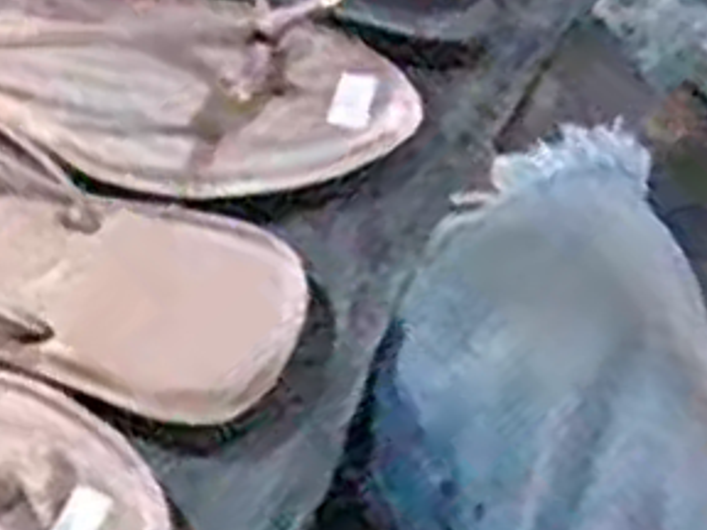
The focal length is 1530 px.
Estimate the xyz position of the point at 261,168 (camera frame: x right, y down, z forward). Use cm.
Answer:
(-3.0, -3.1, 49.6)

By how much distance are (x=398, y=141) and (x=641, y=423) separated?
11.7 centimetres

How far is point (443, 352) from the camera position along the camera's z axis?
468 millimetres

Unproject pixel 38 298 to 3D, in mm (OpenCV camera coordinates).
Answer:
(-98, 11, 470)

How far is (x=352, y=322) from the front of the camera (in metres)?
0.474

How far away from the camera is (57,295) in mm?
471

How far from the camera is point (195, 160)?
498 mm

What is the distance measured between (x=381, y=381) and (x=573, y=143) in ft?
0.326

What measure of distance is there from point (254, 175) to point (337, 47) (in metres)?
0.062

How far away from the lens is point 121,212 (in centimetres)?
48.5

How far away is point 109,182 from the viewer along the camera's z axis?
497mm

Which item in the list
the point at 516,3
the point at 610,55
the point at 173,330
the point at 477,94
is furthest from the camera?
the point at 610,55

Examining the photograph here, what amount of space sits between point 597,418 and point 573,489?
0.070 feet

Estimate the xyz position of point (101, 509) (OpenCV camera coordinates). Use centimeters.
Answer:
(-7.2, 7.0, 43.7)

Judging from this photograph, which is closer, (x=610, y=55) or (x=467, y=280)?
(x=467, y=280)

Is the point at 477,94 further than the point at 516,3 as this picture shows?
No

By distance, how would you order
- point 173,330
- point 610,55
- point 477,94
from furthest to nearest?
point 610,55 > point 477,94 > point 173,330

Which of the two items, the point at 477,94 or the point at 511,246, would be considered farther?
the point at 477,94

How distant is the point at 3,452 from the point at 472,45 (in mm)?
226

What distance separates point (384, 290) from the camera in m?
0.476

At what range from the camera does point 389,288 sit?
1.562 ft

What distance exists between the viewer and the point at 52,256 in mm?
477

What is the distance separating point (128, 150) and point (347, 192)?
0.074 meters
